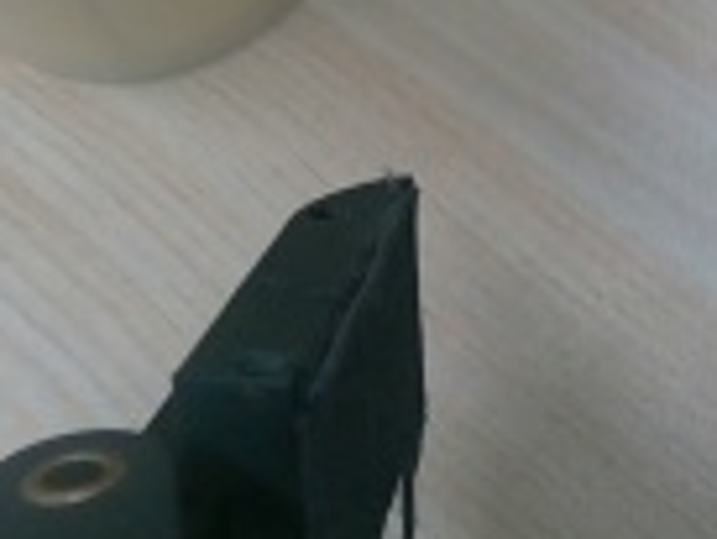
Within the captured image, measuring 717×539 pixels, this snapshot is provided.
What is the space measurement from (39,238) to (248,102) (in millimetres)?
28

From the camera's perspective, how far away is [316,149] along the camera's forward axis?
13.7 cm

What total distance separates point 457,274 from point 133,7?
47mm

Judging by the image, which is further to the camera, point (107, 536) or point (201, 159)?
point (201, 159)

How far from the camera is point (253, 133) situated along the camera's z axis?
0.14m

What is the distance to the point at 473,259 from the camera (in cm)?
12.7

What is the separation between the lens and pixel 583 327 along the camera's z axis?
121mm

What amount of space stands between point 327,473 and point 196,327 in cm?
6.0

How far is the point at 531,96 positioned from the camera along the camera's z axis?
0.13m

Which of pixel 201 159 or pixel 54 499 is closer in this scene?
pixel 54 499

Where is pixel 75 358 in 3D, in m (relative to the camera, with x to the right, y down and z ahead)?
(-0.029, 0.009, 0.133)

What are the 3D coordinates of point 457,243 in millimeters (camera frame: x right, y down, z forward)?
(11, -3, 128)

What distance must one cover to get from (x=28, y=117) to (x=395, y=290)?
0.247ft

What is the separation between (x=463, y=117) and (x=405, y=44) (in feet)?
0.04

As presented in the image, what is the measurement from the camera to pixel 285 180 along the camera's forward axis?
13.6 cm

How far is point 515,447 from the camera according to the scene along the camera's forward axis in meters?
0.12

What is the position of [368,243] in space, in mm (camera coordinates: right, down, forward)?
(1, -2, 86)

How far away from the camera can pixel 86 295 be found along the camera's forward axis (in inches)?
5.35

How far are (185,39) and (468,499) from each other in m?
0.06

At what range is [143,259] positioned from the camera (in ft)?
0.45
